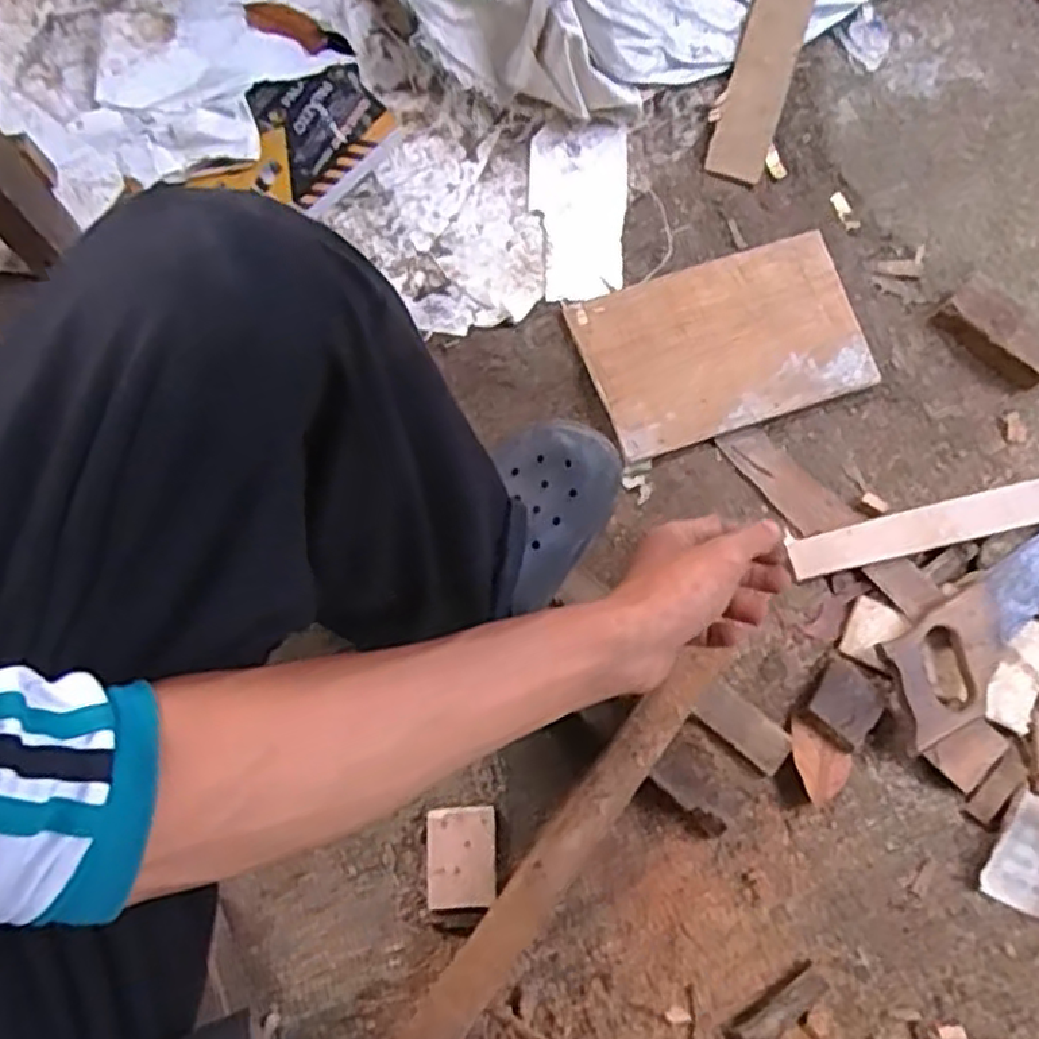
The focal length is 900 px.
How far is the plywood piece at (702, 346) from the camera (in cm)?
88.5
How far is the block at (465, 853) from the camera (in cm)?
76.1
